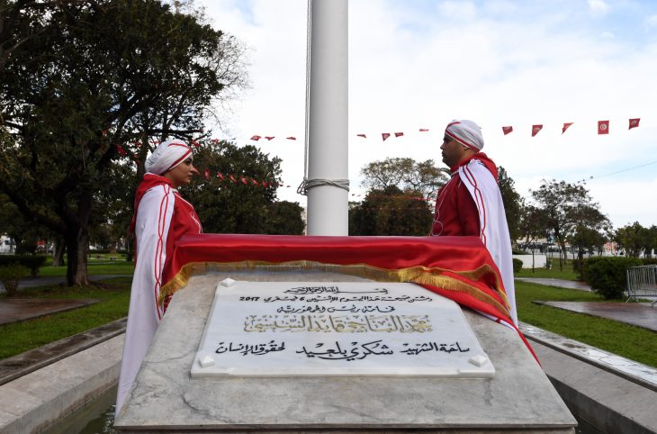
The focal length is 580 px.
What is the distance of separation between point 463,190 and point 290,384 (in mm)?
1667

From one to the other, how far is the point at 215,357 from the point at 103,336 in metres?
5.49

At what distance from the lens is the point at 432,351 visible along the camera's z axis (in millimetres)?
2498

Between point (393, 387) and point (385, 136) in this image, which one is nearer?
point (393, 387)

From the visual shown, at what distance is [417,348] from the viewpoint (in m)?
2.51

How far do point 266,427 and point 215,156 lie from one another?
65.5 ft

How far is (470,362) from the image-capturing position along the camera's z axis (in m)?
2.44

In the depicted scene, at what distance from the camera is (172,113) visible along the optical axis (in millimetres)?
17031

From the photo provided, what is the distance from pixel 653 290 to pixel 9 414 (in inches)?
519

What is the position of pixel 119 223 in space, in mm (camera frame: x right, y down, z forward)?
(-9670, 312, 26938)

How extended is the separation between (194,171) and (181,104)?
13.8 metres

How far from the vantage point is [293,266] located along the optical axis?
3074 mm

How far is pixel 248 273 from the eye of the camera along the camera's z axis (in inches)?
121

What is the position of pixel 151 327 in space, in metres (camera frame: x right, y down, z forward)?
(-0.97, 0.60, 3.19)

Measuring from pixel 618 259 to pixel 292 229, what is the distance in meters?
43.1

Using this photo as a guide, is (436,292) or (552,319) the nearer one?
(436,292)

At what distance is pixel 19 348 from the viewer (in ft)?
23.6

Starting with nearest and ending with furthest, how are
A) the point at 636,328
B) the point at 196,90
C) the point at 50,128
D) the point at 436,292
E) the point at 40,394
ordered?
the point at 436,292 → the point at 40,394 → the point at 636,328 → the point at 50,128 → the point at 196,90

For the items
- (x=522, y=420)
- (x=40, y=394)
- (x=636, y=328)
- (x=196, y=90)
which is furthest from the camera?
(x=196, y=90)

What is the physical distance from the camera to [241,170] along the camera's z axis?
3316 cm

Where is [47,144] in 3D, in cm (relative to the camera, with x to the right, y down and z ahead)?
(-640, -165, 1327)

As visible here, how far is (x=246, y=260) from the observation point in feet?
10.0

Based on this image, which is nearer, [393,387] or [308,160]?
[393,387]
